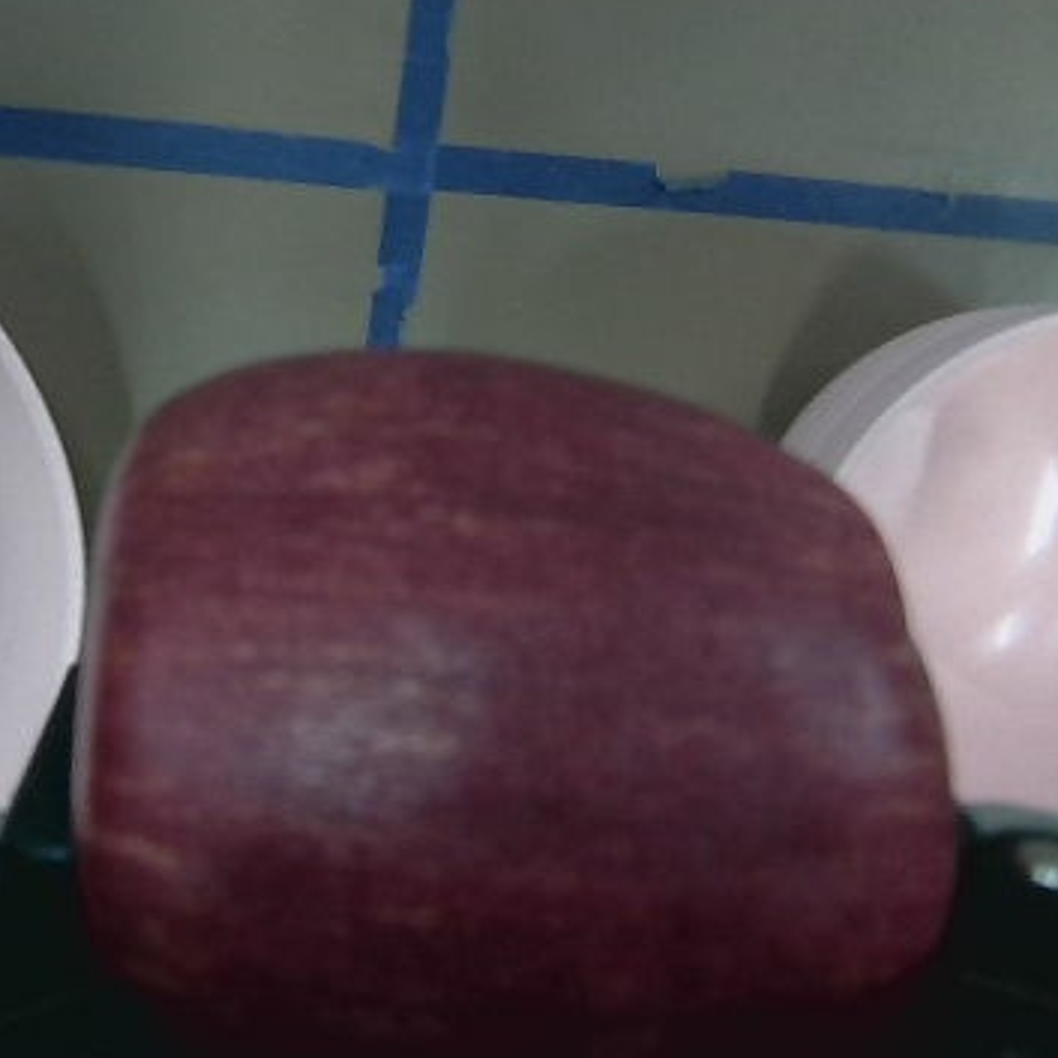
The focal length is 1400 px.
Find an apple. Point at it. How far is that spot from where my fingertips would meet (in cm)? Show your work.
Where the fingertips would meet: at (455, 728), depth ≈ 15.9 cm
Apple: at (514, 735), depth ≈ 10.5 cm
Ahead = object depth - fingertip depth = 10.5 - 15.9 = -5.4 cm
Right of the fingertips ≈ 0.0 cm
Down from the fingertips ≈ -1.3 cm
Total distance = √(ahead² + right² + down²) = √((-5.4)² + 0.0² + (-1.3)²) = 5.6 cm
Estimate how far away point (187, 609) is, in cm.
11.0
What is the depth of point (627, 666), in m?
0.109
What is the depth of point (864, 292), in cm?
32.2
